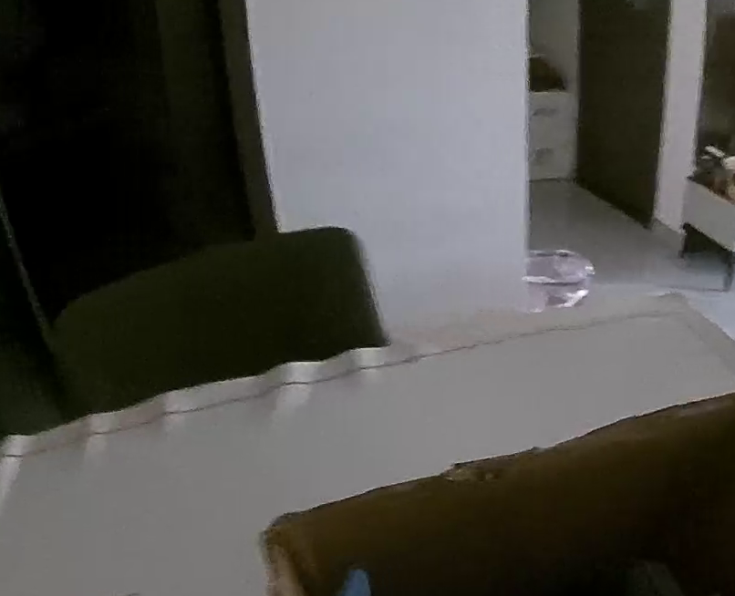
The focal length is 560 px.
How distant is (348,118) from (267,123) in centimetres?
17.7

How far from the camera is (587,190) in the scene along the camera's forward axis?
3.236 metres

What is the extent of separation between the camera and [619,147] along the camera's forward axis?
2795 mm

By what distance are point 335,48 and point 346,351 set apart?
0.809 metres

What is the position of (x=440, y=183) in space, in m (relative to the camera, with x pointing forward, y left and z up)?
(1.318, -0.164, 0.276)

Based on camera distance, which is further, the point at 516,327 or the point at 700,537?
the point at 516,327

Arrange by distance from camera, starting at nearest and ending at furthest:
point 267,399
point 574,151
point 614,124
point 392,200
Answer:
point 267,399
point 392,200
point 614,124
point 574,151

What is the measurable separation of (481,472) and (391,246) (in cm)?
118.5

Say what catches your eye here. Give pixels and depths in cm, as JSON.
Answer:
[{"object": "brown cardboard box", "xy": [595, 505], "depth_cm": 22.2}, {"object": "white table", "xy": [94, 505], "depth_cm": 43.9}]

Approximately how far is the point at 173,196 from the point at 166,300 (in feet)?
2.963

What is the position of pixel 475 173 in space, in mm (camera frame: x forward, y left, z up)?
(1318, -246, 305)

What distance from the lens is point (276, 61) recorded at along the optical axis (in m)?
1.131

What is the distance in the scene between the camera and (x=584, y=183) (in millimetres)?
3282

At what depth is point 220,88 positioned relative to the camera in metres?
1.226

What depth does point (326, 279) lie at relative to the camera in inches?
23.55

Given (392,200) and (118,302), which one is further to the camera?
(392,200)

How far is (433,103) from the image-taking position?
4.020 ft

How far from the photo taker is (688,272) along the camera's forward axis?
2.181 m
